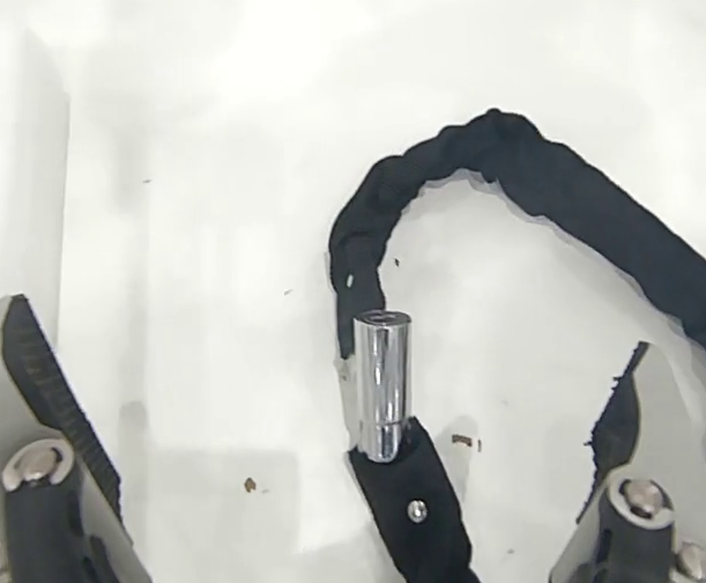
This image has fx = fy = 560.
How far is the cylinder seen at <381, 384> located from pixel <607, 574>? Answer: 4.4 inches
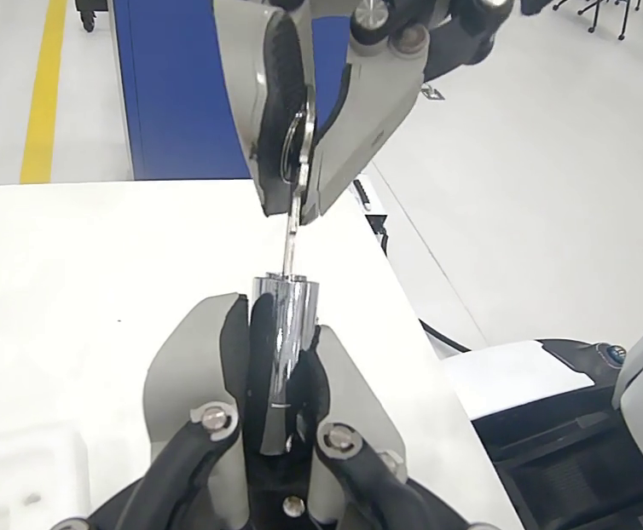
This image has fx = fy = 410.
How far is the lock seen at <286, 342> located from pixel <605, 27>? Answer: 248.2 inches
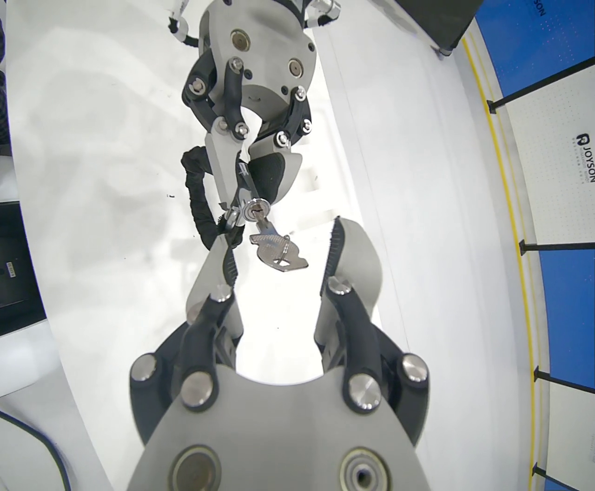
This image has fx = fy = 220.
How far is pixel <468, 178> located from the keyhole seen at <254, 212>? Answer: 90.9 inches
